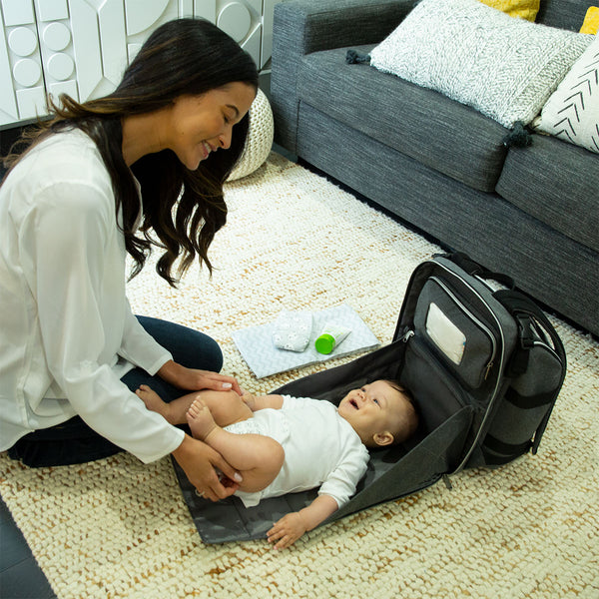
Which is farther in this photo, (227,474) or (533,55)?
(533,55)

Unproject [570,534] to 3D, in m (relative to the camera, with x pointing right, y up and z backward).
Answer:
(0.56, -0.48, -1.30)

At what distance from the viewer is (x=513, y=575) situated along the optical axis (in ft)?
3.96

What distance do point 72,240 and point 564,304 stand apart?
1.42 meters

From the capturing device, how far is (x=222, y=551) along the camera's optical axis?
118 cm

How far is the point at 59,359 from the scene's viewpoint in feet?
3.26

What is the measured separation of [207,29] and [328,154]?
1424 mm

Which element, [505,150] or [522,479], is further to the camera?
[505,150]

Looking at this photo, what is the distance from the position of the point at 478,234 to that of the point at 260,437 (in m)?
1.10

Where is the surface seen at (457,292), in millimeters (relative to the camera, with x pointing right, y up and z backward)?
(334, 16, -1331)

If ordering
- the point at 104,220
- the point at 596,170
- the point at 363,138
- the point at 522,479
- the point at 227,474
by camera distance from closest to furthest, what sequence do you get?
the point at 104,220, the point at 227,474, the point at 522,479, the point at 596,170, the point at 363,138

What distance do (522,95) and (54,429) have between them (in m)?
1.55

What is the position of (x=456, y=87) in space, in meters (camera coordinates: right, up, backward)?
(0.49, 0.66, -1.98)

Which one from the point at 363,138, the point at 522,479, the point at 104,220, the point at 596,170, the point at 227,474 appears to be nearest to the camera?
the point at 104,220

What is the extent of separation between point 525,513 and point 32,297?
106cm

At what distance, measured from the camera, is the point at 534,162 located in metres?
1.75

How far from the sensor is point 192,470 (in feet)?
3.73

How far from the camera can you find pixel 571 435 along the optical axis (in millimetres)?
1509

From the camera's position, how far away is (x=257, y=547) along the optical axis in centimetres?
119

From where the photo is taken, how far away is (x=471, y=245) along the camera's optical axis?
2018 mm

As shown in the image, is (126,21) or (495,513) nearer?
(495,513)

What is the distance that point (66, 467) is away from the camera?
131cm

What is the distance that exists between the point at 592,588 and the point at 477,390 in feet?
1.38
